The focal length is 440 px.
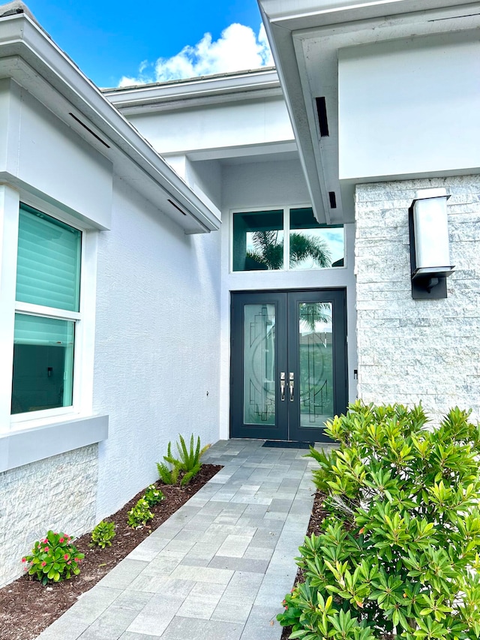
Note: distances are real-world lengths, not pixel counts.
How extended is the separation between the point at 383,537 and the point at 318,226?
5.96 metres

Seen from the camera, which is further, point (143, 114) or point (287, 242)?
point (287, 242)

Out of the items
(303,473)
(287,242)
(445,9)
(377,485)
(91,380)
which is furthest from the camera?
(287,242)

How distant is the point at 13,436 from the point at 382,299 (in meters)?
2.25

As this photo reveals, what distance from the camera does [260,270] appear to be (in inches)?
283

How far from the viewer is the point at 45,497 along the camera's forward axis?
9.39ft

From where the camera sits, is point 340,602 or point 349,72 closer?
point 340,602

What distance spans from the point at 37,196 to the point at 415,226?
232 cm

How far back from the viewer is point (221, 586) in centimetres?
268

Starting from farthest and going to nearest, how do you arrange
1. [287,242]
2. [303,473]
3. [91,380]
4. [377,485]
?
[287,242], [303,473], [91,380], [377,485]

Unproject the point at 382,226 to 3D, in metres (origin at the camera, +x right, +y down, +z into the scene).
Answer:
(0.84, -0.55, 2.61)

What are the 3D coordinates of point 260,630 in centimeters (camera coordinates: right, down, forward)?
(10, 157, 224)

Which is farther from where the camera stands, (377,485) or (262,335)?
(262,335)

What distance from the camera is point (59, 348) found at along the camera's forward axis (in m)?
3.24

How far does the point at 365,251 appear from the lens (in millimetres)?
2623

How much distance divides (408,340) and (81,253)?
251 centimetres

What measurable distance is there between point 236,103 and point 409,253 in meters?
3.70

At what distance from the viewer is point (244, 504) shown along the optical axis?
4.14 meters

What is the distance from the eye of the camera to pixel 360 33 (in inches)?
98.1

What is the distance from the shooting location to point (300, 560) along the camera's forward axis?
5.96ft

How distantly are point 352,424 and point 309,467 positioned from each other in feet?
12.3

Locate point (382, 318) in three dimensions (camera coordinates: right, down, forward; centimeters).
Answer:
(83, -1, 256)

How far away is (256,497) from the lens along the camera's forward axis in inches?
170
